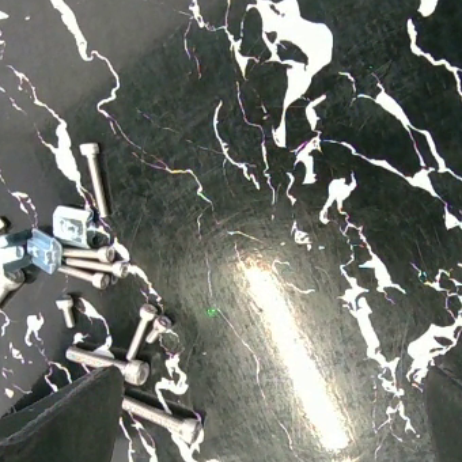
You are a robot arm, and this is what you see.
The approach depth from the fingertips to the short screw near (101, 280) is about 10 centimeters.
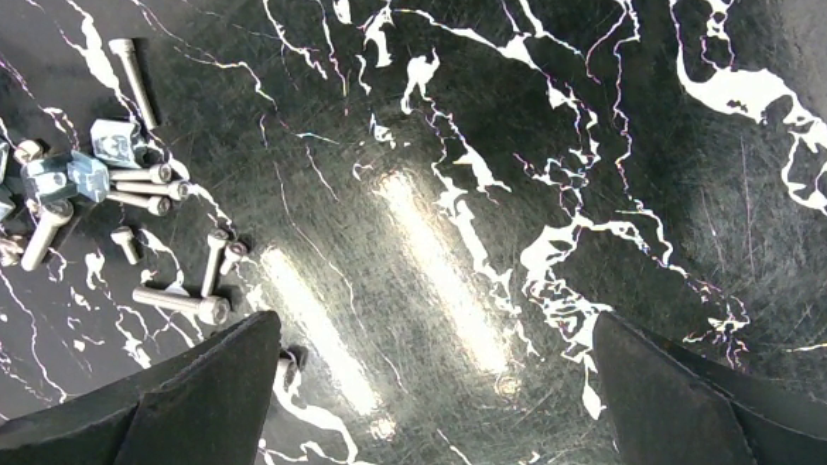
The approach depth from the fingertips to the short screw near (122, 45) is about 12 centimeters.
